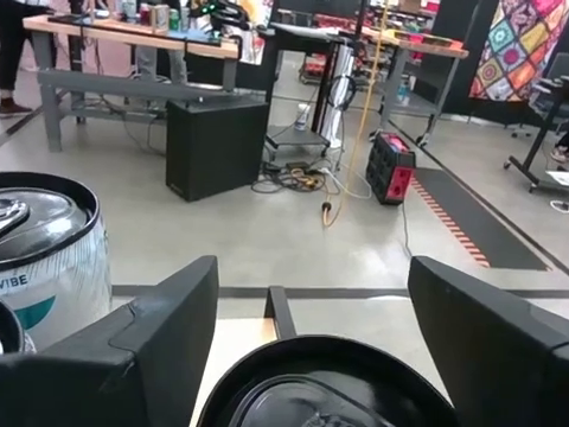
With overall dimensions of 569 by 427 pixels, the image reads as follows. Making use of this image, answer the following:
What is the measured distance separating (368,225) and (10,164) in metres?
2.22

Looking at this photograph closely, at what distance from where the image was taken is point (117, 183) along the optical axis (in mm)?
2402

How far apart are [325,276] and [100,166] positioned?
1.66 metres

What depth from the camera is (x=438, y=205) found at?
2822mm

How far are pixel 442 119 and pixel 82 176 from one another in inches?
171.73

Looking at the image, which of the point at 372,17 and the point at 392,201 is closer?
the point at 392,201

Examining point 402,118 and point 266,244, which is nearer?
point 266,244

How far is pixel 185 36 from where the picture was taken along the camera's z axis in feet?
7.96

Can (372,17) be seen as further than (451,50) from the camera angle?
No

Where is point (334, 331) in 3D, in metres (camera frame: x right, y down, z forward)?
(0.214, 0.499, 1.634)

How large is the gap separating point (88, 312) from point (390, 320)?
1.77 metres

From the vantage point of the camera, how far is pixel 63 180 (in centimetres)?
13.8

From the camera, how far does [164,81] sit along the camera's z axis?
8.029 ft

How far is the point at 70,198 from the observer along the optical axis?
0.13 m

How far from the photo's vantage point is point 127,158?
8.862ft

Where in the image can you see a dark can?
(302,386)

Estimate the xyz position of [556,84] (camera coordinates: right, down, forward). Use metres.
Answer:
(2.255, -1.065, 3.124)

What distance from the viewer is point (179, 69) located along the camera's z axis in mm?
2498
